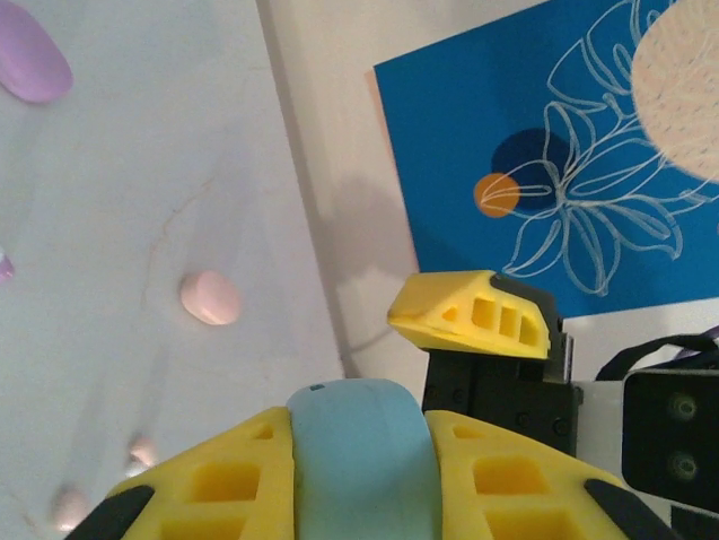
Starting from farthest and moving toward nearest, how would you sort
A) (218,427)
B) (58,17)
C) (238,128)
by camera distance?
(238,128), (218,427), (58,17)

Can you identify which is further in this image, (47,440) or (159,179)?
(159,179)

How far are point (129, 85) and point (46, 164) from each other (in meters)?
0.120

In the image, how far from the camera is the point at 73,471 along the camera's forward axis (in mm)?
283

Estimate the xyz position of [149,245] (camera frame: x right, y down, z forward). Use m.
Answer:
(-0.177, -0.021, 0.374)

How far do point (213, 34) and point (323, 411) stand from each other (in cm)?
55.6

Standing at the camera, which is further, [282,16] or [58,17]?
[282,16]

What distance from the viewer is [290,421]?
0.271 ft

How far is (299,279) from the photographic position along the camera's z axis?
0.593 m

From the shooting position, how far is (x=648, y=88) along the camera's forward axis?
54.5 cm

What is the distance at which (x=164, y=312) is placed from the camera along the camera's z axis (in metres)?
0.374

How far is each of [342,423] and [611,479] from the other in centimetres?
4.2

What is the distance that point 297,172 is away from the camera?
70.0 cm

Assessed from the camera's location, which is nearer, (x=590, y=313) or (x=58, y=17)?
(x=58, y=17)

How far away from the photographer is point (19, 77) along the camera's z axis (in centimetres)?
28.0

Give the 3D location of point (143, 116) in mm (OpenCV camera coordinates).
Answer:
(-193, -137, 394)

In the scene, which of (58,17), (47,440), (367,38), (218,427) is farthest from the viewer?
(367,38)

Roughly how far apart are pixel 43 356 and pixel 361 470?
0.292 meters

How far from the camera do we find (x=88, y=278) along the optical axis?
1.041ft

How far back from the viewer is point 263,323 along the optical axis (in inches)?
19.68

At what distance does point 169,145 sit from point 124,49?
8.7 cm

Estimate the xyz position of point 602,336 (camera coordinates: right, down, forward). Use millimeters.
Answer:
(333, 91, 605)

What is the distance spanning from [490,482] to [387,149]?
2.080ft
